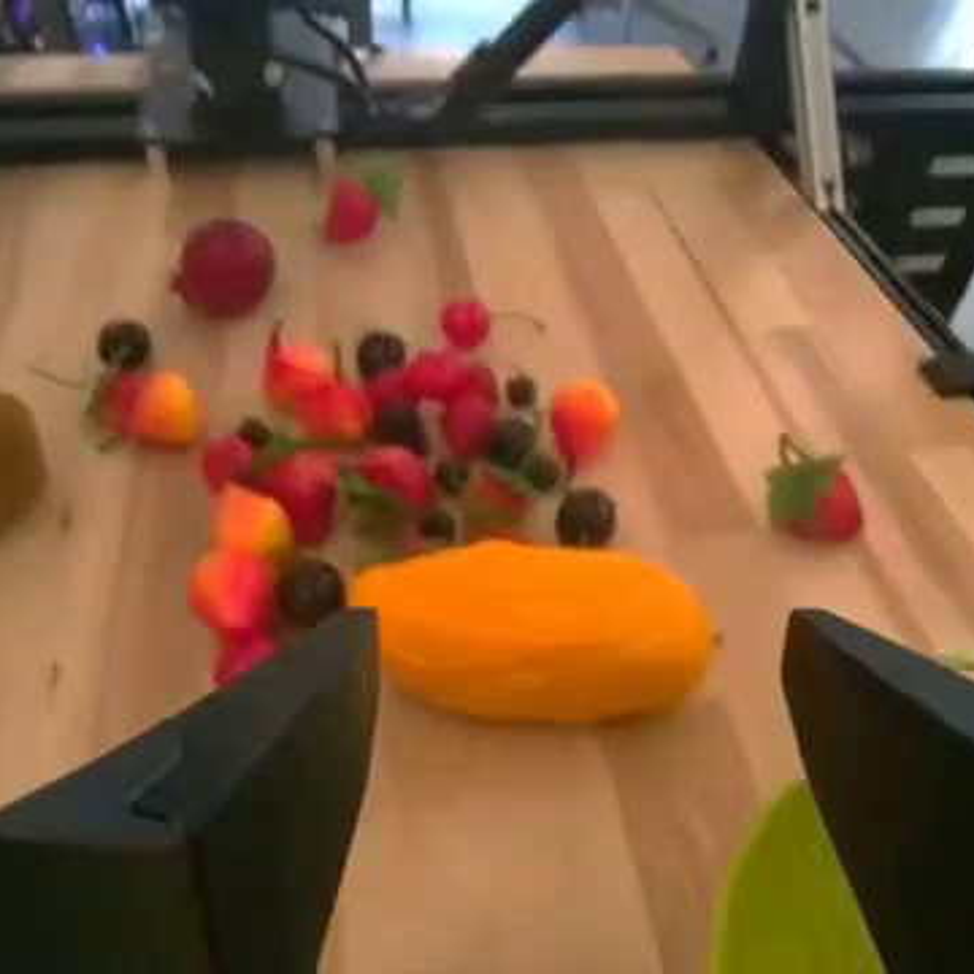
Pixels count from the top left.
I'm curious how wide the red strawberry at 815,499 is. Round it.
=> about 4 cm
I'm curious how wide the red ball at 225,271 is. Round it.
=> about 4 cm
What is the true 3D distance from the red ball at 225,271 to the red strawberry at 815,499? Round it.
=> about 30 cm
